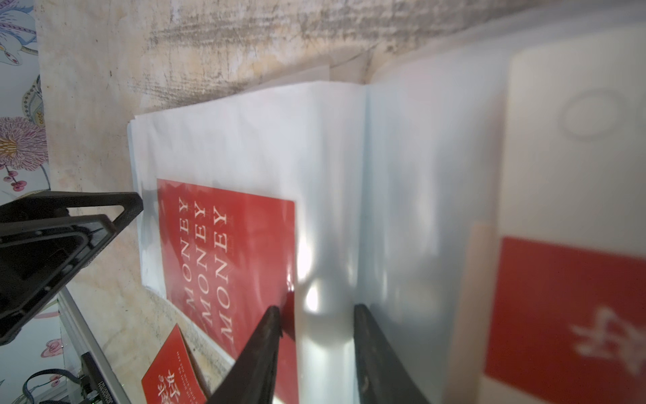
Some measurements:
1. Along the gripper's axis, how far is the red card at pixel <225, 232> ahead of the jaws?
about 34 millimetres
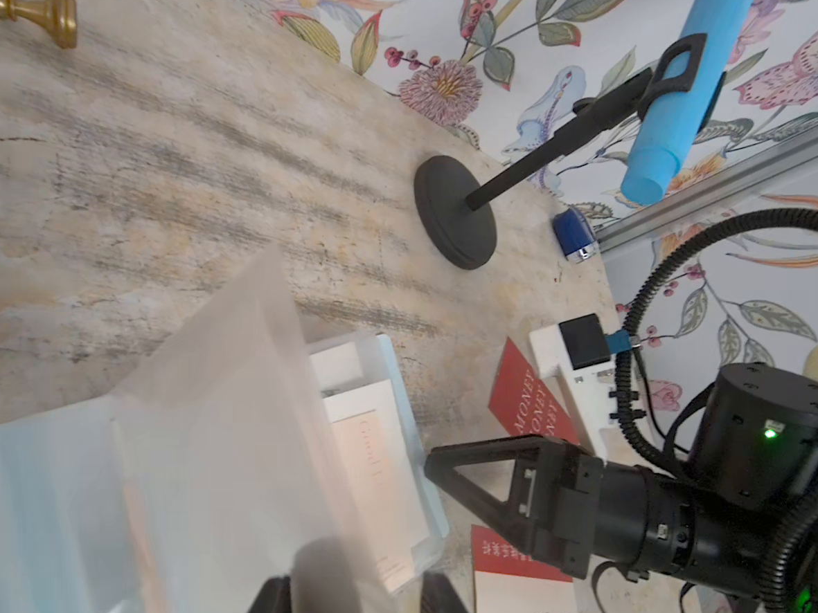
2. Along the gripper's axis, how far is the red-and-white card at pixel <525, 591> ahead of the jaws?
about 188 millimetres
